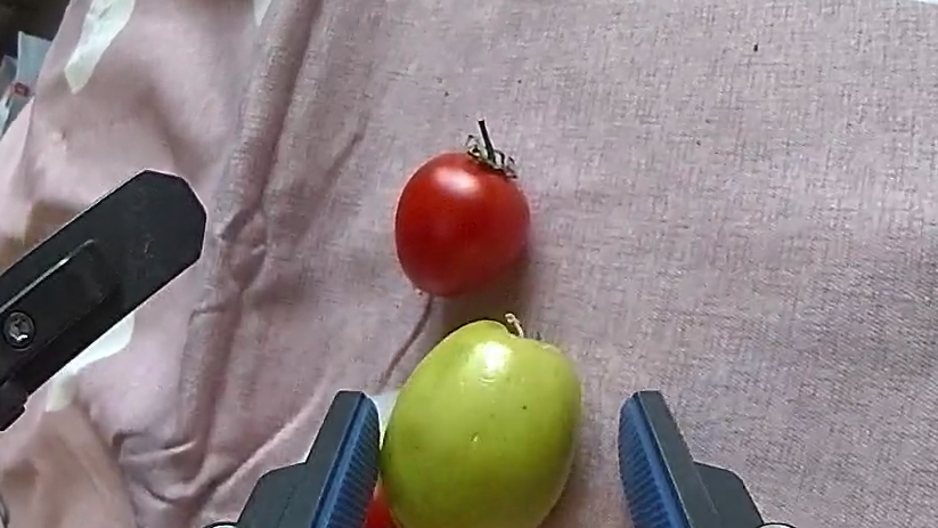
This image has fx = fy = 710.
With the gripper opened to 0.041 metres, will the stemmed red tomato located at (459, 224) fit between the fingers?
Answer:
yes
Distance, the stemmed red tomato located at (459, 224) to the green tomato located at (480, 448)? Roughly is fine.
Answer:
0.05 metres
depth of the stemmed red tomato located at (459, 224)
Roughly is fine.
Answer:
0.14 metres
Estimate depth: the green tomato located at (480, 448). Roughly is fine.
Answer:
0.11 metres
